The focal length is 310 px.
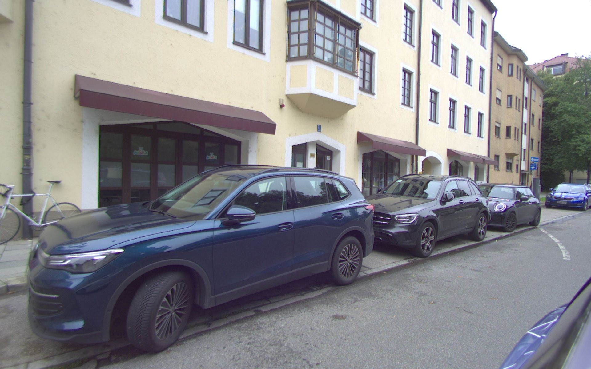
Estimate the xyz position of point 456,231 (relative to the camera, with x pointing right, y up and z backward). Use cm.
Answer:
(380, -111, -702)

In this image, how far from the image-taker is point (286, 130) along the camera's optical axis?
34.3 feet

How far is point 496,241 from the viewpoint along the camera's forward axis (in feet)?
24.7

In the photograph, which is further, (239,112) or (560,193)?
(560,193)

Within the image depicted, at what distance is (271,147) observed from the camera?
1002 centimetres

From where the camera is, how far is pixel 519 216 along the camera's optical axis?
31.6 feet

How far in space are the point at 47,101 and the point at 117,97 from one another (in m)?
1.36

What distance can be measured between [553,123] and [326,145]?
161 feet

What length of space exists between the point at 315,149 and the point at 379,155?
5376mm

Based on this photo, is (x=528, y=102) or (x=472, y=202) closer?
(x=472, y=202)

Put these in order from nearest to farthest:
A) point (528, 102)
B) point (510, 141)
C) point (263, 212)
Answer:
point (263, 212) < point (510, 141) < point (528, 102)

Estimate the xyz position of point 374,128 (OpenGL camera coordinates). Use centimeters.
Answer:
(380, 231, -1403)

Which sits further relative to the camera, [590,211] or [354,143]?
[590,211]

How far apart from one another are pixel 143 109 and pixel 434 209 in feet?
21.1

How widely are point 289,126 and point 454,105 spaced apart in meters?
15.3

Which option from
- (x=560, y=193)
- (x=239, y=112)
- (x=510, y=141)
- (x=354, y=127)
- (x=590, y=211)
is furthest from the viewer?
(x=510, y=141)

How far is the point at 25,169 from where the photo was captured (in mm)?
5861

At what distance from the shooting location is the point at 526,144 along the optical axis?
3328 cm

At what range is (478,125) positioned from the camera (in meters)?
22.9

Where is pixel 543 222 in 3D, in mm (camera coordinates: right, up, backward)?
(9480, -1495, -11512)

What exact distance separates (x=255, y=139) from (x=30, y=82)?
5418 mm

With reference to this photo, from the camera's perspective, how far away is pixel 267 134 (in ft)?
32.5

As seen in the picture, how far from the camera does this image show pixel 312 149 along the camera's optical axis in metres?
11.7
